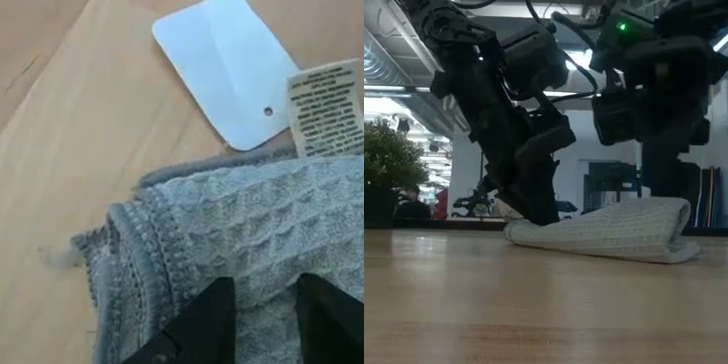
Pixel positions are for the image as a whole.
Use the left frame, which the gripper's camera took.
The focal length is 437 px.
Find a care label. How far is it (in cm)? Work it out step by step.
Location: (328, 108)
Edge pixels: (291, 119), (359, 105)
Size in the image = √((359 − 291)² + (119 − 105)²) = 69 px
Actual size ≈ 2.3 cm
Distance = focal length × actual size / size in the image = 437 × 2.3 / 69 = 14.6 cm
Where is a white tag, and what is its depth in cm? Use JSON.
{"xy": [222, 65], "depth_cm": 14.0}
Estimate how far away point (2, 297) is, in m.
0.118
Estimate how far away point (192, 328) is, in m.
0.075
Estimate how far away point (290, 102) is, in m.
0.138
